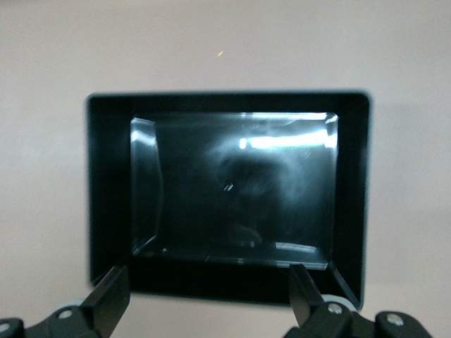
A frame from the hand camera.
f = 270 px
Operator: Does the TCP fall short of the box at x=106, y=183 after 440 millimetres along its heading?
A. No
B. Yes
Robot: A. No
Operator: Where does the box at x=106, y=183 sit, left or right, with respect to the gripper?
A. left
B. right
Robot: A. left
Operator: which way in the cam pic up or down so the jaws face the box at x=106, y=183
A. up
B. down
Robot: A. up
